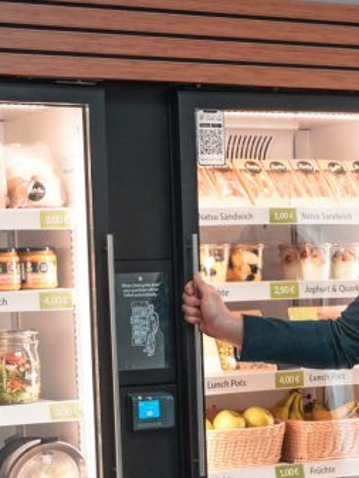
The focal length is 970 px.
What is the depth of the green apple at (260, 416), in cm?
303.3
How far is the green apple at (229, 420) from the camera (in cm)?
298.6
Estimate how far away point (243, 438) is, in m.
2.926
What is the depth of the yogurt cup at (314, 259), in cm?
309.0
